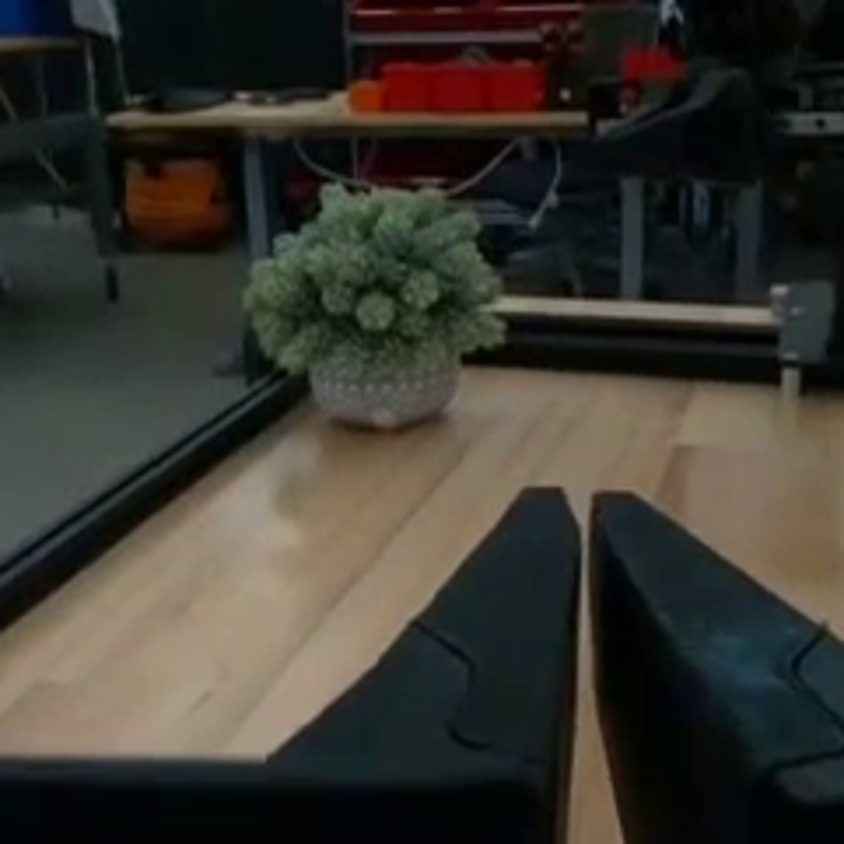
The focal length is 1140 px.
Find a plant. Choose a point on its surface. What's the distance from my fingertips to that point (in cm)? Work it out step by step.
Where the fingertips would meet: at (603, 556), depth ≈ 11.0 cm
Plant: at (369, 295), depth ≈ 64.1 cm
Ahead = object depth - fingertip depth = 64.1 - 11.0 = 53.1 cm
Right of the fingertips ≈ -8.2 cm
Down from the fingertips ≈ -5.4 cm
Straight-line distance = √(ahead² + right² + down²) = √(53.1² + (-8.2)² + (-5.4)²) = 54.0 cm
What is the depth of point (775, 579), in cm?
51.0
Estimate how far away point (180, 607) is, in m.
0.501
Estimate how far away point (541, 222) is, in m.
4.097
